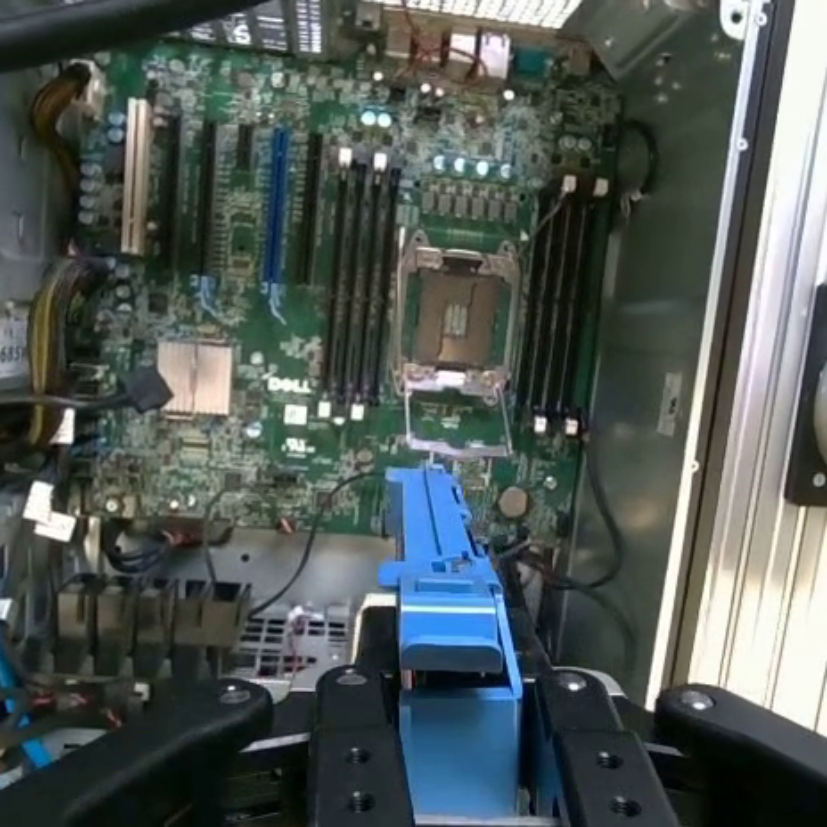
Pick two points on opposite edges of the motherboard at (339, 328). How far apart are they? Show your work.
Physical size ≈ 26.2 cm
Opposite edges: (333, 484), (351, 57)
Size in the image = sqrt((351 - 333)^2 + (484 - 57)^2) = 427 px
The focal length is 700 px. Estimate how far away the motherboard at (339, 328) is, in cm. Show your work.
Depth = focal length * physical size / size in the image = 700 * 26.2 / 427 = 43.0 cm
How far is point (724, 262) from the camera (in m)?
0.304
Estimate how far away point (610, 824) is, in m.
0.073
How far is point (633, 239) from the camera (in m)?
0.416
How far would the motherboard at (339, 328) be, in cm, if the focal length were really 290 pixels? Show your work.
Depth = focal length * physical size / size in the image = 290 * 26.2 / 427 = 17.8 cm
